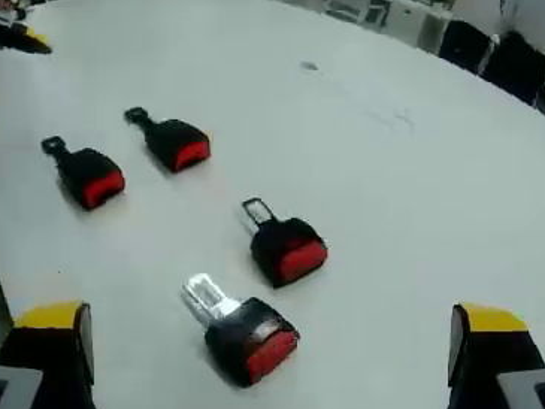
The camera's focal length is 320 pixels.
Question: I want to know how far the surface at (496, 205) is from the surface at (406, 354). I need it in cm. Answer in JSON.
Answer: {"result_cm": 29.7}

Question: Depth of the surface at (496, 205) from the viewer? I need it in cm. Answer in JSON.
Answer: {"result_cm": 38.5}

Question: Please estimate how far the surface at (490, 270) lies from the surface at (296, 200). I need it in cm. Answer in JSON.
Answer: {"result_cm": 24.5}

Question: Now determine: the surface at (338, 308) or the surface at (162, 387), which is farther from the camera? Answer in JSON.
Answer: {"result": "surface at (338, 308)"}

